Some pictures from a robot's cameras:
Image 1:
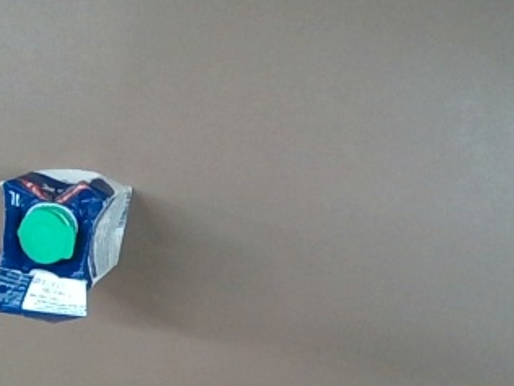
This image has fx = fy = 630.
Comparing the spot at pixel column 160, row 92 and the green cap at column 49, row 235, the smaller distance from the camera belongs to the green cap at column 49, row 235.
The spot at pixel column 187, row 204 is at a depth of 549 mm.
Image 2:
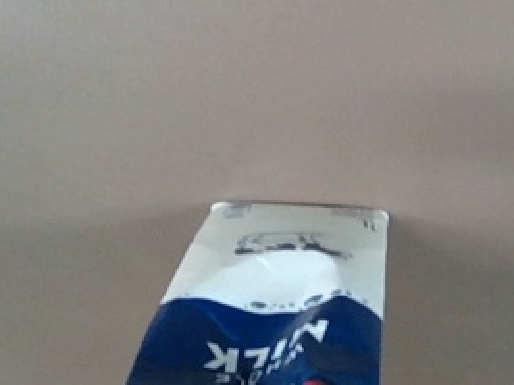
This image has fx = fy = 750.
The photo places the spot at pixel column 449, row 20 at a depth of 289 mm.
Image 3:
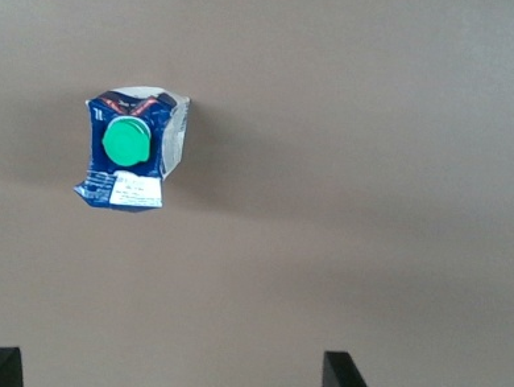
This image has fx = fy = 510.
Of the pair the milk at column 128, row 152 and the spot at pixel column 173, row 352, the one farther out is the spot at pixel column 173, row 352.
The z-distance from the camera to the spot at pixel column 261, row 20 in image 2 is 299 mm.
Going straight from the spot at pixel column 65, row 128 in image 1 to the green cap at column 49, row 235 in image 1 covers 200 mm.
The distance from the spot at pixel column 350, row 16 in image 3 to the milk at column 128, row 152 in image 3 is 295 mm.
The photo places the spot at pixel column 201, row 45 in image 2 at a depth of 305 mm.
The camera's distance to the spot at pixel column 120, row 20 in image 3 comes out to 509 mm.
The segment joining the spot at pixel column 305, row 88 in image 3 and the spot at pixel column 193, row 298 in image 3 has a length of 268 mm.
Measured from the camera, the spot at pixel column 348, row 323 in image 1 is 576 mm away.
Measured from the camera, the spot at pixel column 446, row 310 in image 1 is 587 mm away.
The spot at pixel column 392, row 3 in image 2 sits 291 mm from the camera.
